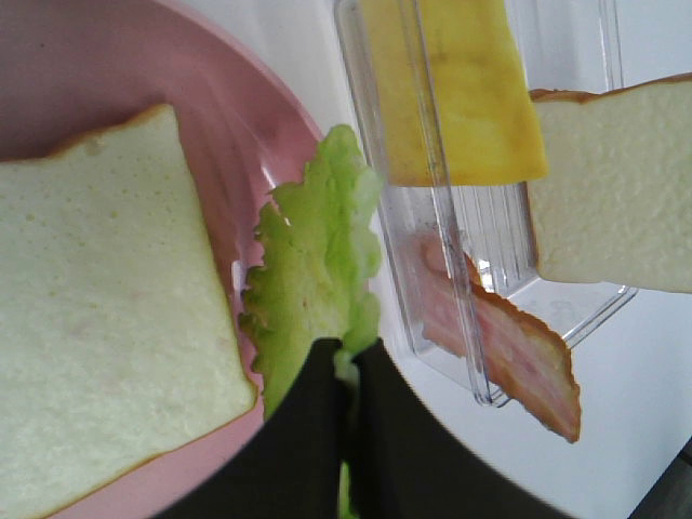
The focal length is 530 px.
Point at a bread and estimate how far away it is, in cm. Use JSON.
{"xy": [107, 314], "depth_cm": 15.6}
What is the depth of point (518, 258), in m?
0.31
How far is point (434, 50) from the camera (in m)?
0.18
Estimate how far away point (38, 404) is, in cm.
14.8
